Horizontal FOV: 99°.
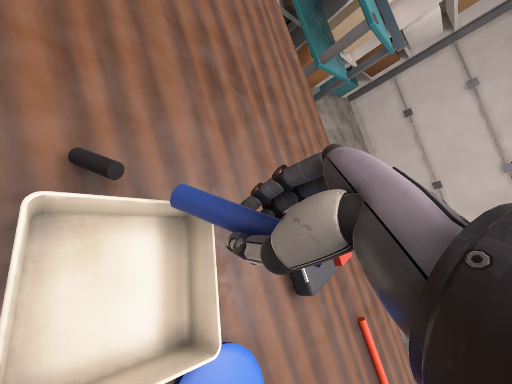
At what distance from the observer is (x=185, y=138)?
0.285 meters

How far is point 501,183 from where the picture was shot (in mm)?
2698

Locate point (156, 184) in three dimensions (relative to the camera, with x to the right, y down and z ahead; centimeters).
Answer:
(-10.9, -0.8, 24.2)

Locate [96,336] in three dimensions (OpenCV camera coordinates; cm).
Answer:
(-12.4, 11.2, 17.1)

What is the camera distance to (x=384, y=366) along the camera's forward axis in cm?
46.4

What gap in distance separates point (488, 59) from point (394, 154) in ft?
4.600

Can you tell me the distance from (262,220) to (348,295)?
0.403m

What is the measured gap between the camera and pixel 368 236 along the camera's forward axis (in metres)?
0.066

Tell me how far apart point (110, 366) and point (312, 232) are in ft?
0.663

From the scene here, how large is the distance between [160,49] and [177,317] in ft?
1.082

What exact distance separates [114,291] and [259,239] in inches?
6.11

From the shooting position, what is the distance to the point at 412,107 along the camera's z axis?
3.144 metres

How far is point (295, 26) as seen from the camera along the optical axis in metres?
1.824

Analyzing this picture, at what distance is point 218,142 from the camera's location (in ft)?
1.057

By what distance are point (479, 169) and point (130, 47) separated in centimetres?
392.3

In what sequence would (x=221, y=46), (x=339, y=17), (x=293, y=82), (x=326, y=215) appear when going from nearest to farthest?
(x=326, y=215) < (x=221, y=46) < (x=293, y=82) < (x=339, y=17)

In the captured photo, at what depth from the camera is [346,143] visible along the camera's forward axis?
9.790ft

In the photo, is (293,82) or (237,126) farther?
(293,82)

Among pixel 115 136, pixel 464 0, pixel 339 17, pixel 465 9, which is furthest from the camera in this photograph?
pixel 465 9

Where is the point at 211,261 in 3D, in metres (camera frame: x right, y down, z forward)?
(-0.041, 0.064, 0.204)

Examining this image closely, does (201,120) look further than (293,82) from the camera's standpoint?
No

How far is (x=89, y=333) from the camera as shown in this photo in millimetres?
169

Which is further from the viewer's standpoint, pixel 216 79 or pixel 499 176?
pixel 499 176
